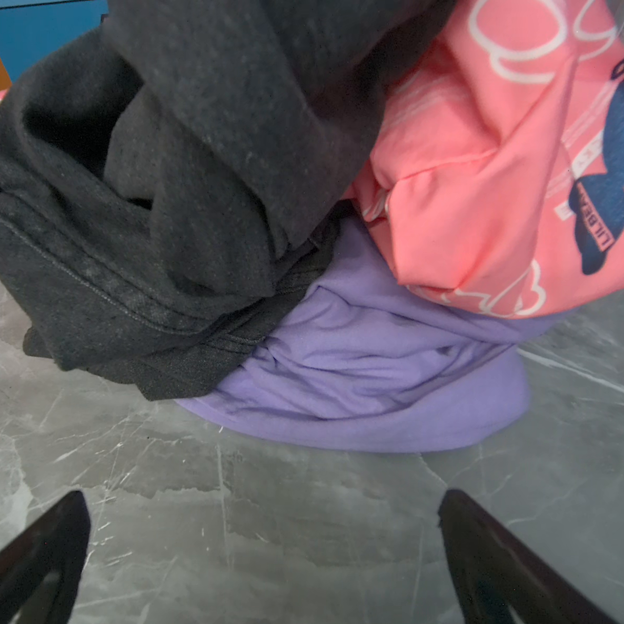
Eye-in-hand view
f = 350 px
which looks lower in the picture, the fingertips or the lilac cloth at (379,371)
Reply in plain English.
The fingertips are lower in the picture.

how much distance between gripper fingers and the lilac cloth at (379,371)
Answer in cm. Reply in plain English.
I'd put it at 11.2 centimeters.

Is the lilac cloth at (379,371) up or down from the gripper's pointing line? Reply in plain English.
It's down.

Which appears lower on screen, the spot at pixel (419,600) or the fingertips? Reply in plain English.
The spot at pixel (419,600) is lower in the photo.

